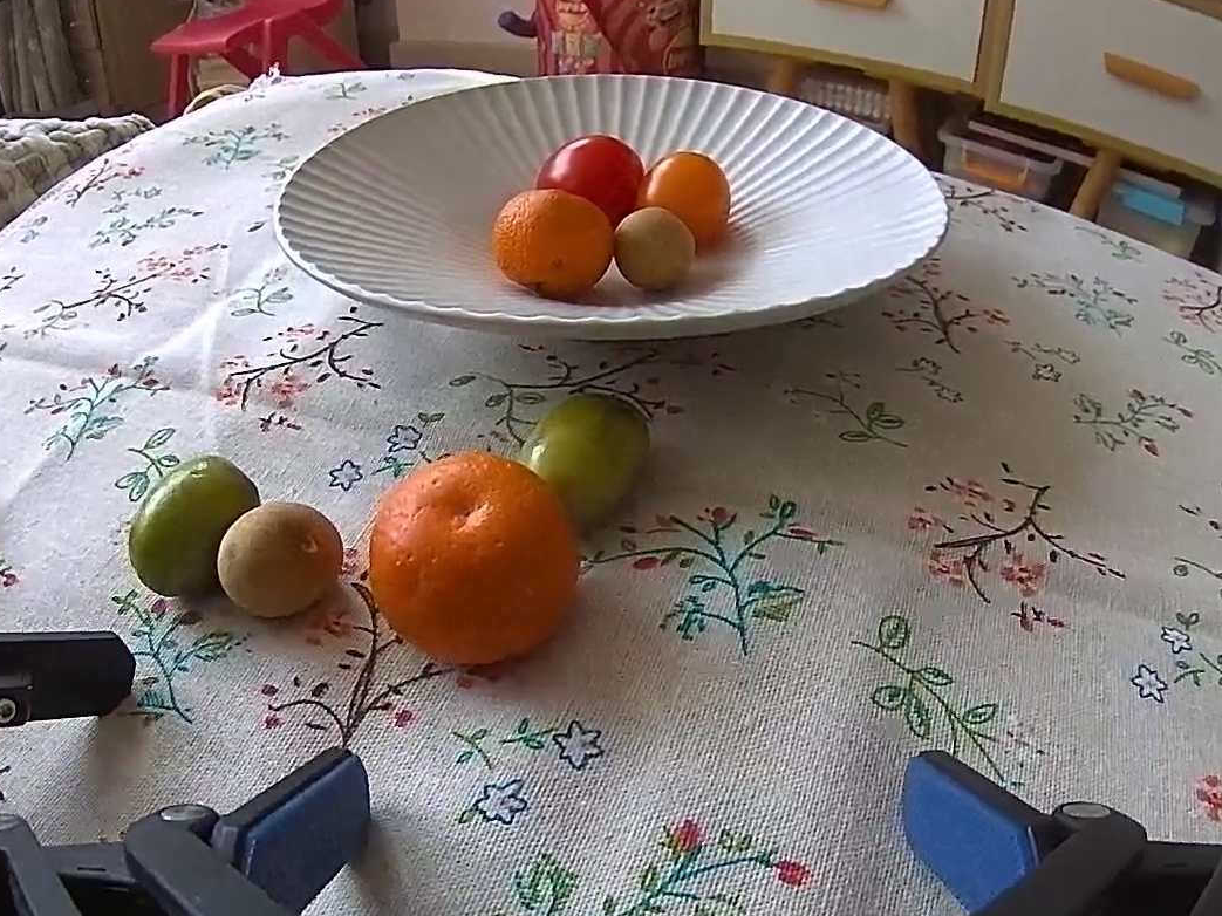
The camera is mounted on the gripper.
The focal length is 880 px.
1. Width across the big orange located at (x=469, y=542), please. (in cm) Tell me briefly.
I'd say 3.9 centimeters.
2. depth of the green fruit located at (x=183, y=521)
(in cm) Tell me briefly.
That's 17.2 centimeters.
